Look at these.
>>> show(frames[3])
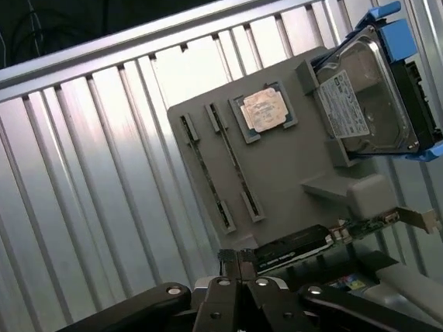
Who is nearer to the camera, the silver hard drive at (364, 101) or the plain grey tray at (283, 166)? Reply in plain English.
Of the silver hard drive at (364, 101) and the plain grey tray at (283, 166), the shallower in depth is the silver hard drive.
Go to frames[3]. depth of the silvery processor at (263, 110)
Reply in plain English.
The scene depth at the silvery processor at (263, 110) is 0.350 m.
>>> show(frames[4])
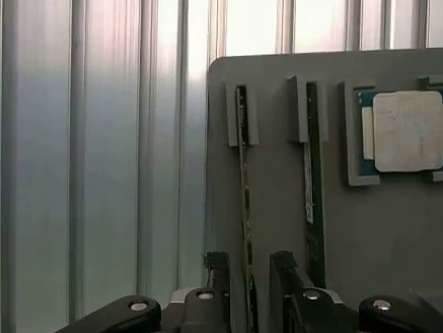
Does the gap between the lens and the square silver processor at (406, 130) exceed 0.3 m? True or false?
False
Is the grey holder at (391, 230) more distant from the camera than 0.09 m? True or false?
True
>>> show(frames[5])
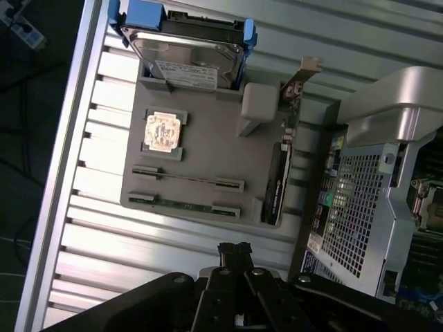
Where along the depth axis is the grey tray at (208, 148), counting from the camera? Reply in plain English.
The grey tray at (208, 148) is at a depth of 0.362 m.
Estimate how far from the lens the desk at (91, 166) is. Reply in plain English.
The scene depth at the desk at (91, 166) is 0.373 m.
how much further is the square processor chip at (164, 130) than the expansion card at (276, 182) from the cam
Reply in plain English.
The camera's distance to the square processor chip at (164, 130) is greater than its distance to the expansion card at (276, 182) by 0.055 m.
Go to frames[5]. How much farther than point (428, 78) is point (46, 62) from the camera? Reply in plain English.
The difference in camera distance, point (46, 62) minus point (428, 78), is 0.983 m.
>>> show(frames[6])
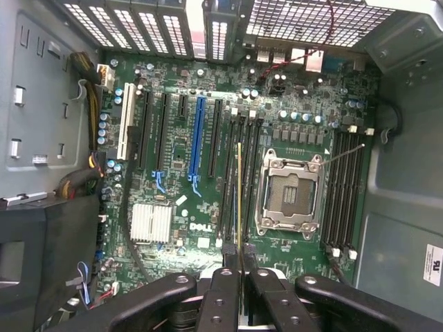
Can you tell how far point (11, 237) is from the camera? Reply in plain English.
Seen from the camera, point (11, 237) lies at a depth of 0.186 m.
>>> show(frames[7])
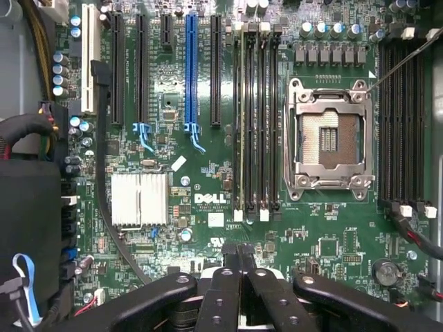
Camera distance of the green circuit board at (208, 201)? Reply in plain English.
Looking through the camera, the green circuit board at (208, 201) is about 0.229 m away.
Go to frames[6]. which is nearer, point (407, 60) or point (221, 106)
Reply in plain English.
Measured from the camera, the closer of point (407, 60) and point (221, 106) is point (407, 60).
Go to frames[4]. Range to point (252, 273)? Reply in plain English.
The camera is separated from point (252, 273) by 0.222 m.
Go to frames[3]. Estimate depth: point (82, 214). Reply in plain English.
The scene depth at point (82, 214) is 0.368 m.
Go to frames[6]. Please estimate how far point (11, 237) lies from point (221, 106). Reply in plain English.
The distance of point (11, 237) from point (221, 106) is about 0.229 m.
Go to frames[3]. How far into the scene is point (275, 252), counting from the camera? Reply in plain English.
Relative to the camera, point (275, 252) sits at a depth of 0.307 m.
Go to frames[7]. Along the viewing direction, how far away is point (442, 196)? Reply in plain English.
The distance between the camera and point (442, 196) comes out to 0.226 m.
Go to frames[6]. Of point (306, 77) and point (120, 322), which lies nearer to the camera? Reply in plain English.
From the camera's viewpoint, the closer of point (306, 77) and point (120, 322) is point (120, 322).
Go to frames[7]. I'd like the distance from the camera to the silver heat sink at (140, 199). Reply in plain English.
The depth of the silver heat sink at (140, 199) is 0.222 m.
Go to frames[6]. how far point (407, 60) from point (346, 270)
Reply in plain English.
The estimated distance from point (346, 270) to point (407, 60) is 0.238 m.
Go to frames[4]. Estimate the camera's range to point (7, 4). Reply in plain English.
Measured from the camera, point (7, 4) is 0.227 m away.
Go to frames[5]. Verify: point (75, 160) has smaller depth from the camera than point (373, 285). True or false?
False
